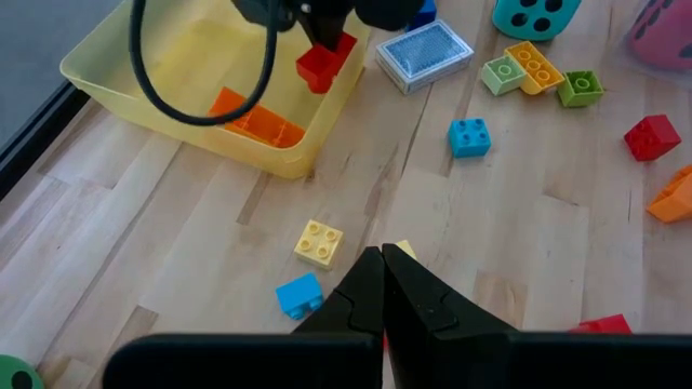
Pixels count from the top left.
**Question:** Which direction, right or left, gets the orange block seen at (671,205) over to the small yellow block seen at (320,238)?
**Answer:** Left

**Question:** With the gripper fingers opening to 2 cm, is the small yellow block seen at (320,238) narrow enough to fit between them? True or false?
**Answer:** False

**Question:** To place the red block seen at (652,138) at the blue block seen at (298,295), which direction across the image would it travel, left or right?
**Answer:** Left

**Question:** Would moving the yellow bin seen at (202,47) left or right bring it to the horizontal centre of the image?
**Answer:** Right

